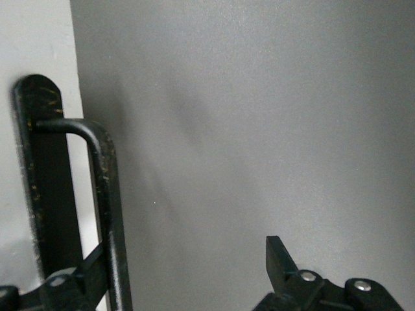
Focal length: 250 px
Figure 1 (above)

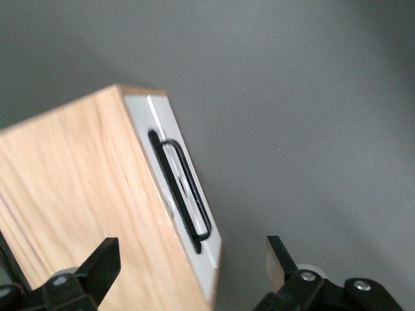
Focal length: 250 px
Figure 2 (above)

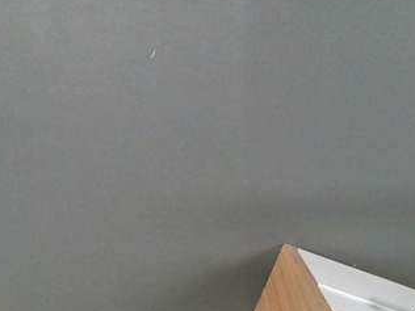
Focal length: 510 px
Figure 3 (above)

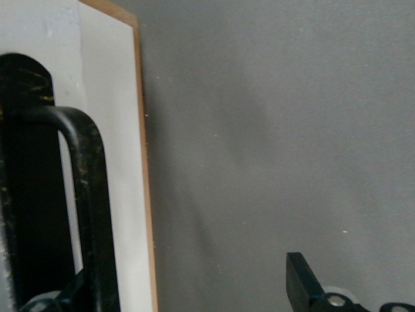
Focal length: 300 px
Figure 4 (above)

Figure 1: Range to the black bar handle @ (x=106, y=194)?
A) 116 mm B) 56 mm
A)
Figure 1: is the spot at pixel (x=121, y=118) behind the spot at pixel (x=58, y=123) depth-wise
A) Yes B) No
A)
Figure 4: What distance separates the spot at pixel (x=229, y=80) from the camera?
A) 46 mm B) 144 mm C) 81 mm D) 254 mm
D)
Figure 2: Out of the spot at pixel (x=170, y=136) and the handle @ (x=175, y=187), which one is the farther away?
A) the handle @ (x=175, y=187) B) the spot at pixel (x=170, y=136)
B)
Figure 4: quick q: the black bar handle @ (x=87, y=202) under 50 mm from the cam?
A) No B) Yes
A)
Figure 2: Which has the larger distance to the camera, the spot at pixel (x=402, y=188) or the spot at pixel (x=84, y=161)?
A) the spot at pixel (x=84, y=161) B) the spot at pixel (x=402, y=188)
B)
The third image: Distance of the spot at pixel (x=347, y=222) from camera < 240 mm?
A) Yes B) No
B)
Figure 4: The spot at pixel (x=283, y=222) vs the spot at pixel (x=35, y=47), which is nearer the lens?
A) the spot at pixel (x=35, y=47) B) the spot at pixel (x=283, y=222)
A)
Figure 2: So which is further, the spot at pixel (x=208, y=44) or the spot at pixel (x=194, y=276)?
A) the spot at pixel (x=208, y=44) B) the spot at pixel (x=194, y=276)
A)
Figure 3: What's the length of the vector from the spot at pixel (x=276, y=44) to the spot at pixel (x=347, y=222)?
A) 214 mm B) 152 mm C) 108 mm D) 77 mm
A)
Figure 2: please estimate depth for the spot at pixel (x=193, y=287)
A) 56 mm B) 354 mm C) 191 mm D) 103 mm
B)
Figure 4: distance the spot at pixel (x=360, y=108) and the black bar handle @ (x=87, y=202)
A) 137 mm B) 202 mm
B)
